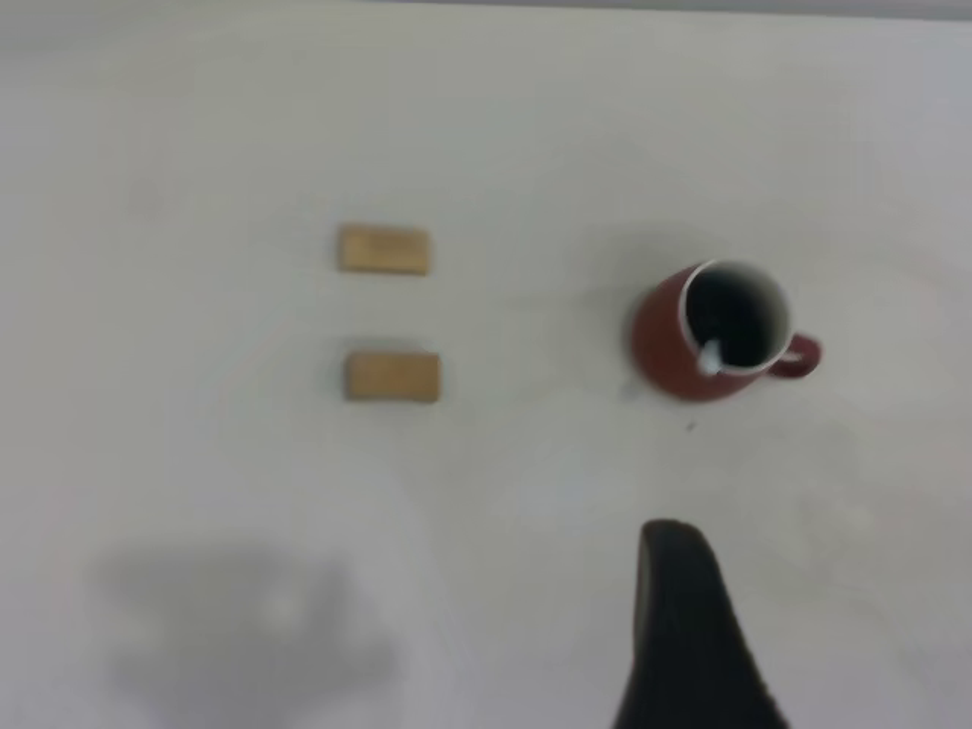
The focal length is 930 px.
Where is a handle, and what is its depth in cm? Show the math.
Position in the image: (805, 353)
Edge pixels: (786, 377), (813, 339)
Apparent size = √((813 - 786)² + (377 - 339)²) = 47 px
True size ≈ 3.4 cm
Distance = focal length · true size / apparent size = 930 · 3.4 / 47 = 67.3 cm
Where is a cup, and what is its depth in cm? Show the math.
Position in the image: (714, 330)
Edge pixels: (631, 350), (789, 311)
Apparent size = √((789 - 631)² + (350 - 311)²) = 163 px
True size ≈ 11.0 cm
Distance = focal length · true size / apparent size = 930 · 11.0 / 163 = 62.8 cm
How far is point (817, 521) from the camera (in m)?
0.677
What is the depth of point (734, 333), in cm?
65.9
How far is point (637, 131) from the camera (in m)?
0.720
